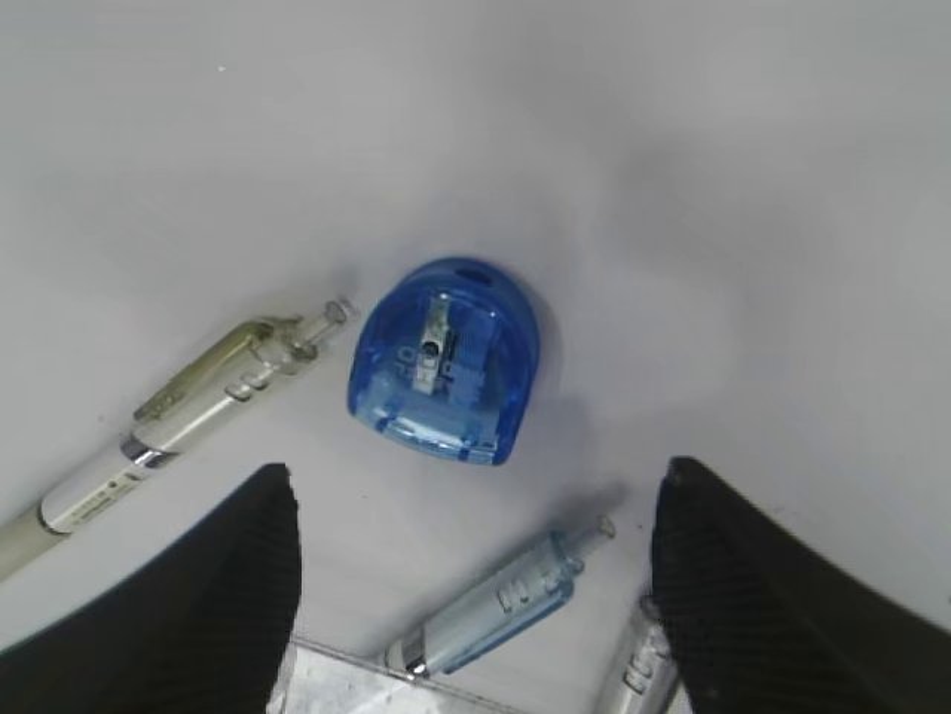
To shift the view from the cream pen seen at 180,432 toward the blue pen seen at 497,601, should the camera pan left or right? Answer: Right
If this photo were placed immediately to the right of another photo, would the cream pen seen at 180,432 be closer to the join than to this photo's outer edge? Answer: Yes
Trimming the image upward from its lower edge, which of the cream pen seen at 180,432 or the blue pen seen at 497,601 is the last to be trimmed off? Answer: The cream pen
